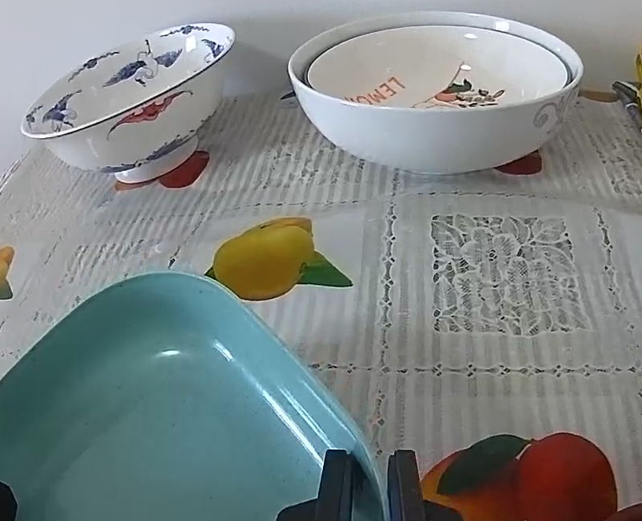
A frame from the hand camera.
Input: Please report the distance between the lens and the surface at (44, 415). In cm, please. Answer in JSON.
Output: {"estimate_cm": 15.9}
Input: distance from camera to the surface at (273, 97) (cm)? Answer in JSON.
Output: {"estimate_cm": 43.9}
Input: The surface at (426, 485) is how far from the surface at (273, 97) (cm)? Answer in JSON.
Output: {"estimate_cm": 36.6}
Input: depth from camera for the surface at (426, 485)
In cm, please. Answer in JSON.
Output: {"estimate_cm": 17.6}
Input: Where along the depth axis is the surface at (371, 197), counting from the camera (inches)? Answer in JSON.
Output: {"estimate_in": 12.0}
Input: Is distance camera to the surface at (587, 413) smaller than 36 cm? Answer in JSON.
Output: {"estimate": true}
